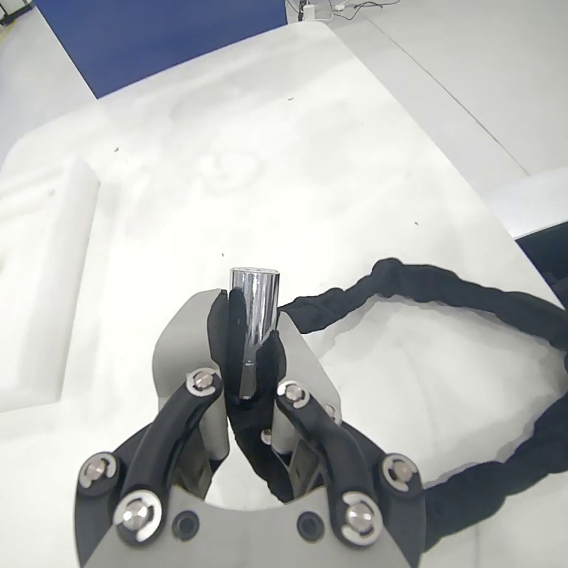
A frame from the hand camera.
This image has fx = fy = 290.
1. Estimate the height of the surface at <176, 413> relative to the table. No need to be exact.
5 inches.
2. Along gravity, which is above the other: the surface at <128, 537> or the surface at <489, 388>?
The surface at <128, 537>.
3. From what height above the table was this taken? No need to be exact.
8 inches.
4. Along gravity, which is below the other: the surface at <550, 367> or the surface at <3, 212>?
The surface at <550, 367>.
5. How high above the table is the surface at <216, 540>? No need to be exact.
6 inches.
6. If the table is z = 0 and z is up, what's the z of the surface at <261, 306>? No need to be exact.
5 inches.
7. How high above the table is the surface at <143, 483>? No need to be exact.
6 inches.
